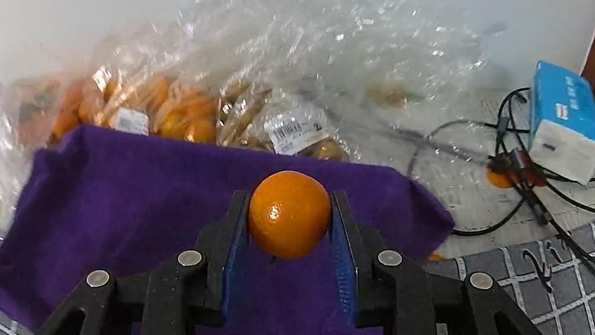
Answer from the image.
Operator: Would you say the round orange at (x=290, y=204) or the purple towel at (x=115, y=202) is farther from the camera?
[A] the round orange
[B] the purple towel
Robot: B
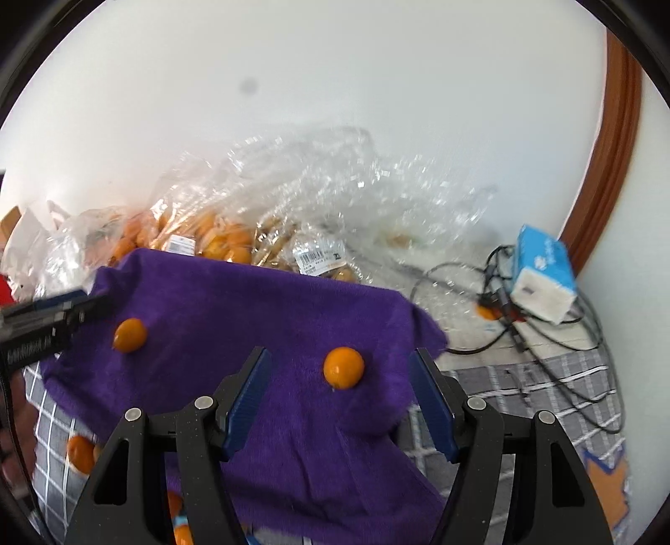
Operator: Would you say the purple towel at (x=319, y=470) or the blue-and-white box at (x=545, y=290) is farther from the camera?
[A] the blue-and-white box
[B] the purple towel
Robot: A
